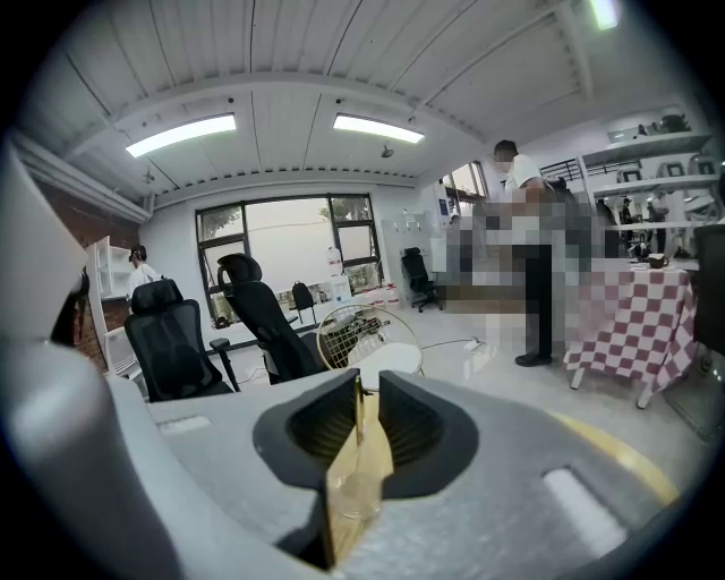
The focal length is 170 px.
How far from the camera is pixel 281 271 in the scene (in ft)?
10.578

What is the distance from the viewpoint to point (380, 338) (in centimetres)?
231.9

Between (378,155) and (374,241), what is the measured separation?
6.199 feet

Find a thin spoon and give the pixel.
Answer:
[360,421]

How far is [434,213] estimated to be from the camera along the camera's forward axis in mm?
4547

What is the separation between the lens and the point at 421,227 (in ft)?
11.927

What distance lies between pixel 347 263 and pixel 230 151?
3.011m

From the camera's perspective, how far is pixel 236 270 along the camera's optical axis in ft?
2.194

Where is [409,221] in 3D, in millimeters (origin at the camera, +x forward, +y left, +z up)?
(3488, -925, 1430)

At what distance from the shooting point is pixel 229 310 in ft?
9.238

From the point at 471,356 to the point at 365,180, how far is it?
379.6 cm

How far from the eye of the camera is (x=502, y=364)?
1.231m

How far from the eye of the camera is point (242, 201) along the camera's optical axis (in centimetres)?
276.5

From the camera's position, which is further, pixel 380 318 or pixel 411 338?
pixel 380 318

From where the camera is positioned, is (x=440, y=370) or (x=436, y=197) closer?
(x=440, y=370)

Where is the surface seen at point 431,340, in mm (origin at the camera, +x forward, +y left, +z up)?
(2007, -801, -646)

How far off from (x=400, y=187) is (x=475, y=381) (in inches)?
176.18

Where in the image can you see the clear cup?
[354,493]

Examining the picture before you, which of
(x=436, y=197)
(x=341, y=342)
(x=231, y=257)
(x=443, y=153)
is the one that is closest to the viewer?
(x=231, y=257)
